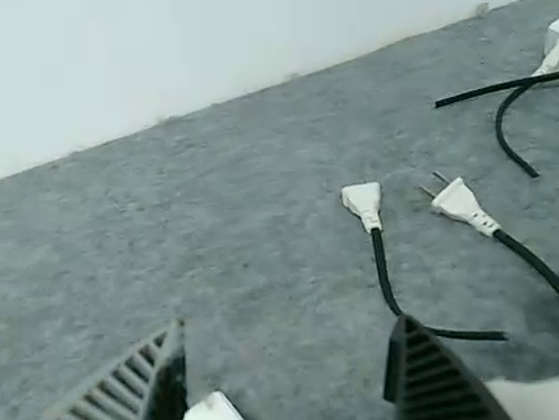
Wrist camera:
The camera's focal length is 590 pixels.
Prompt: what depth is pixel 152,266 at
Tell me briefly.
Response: Approximately 35.9 cm.

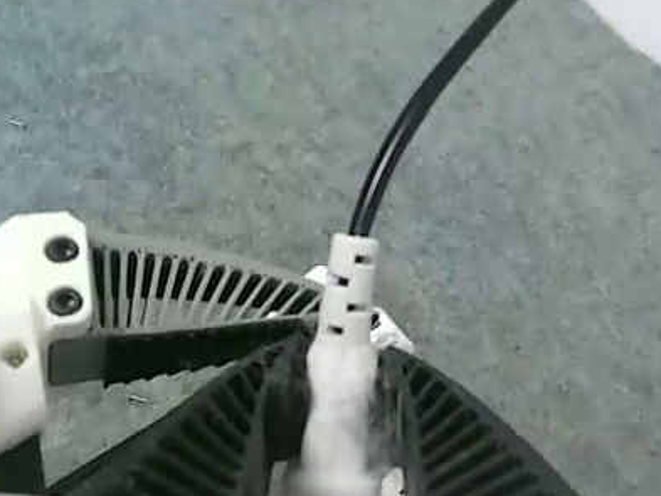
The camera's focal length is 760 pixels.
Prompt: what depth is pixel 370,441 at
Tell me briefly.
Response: Approximately 11.6 cm.

